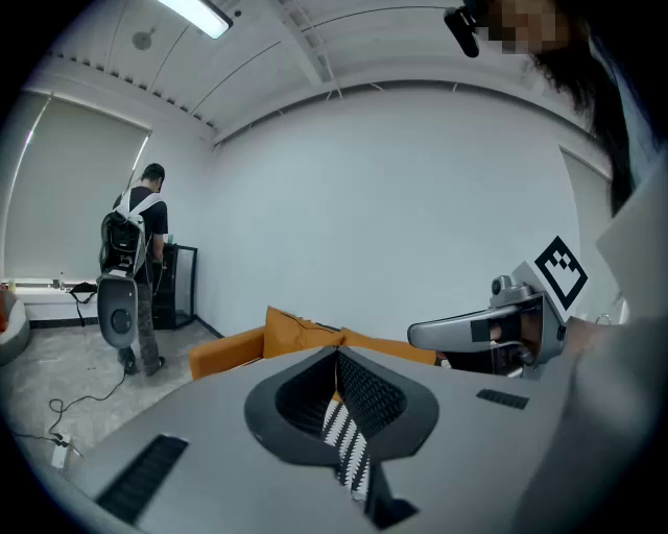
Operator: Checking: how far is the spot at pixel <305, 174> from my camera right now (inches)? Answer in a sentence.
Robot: In this image, the depth of the spot at pixel <305, 174> is roughly 45.3 inches.
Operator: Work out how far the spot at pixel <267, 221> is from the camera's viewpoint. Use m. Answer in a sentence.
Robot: The z-distance from the camera to the spot at pixel <267, 221> is 1.266 metres.
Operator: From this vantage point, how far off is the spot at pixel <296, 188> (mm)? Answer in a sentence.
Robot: The spot at pixel <296, 188> lies at roughly 1172 millimetres from the camera.
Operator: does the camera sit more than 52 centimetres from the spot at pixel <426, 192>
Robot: yes
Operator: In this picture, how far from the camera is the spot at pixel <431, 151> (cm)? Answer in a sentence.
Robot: The spot at pixel <431, 151> has a depth from the camera of 81.4 centimetres.
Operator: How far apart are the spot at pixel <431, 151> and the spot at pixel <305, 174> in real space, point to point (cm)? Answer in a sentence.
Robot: The segment joining the spot at pixel <431, 151> and the spot at pixel <305, 174> has a length of 94.1 centimetres.
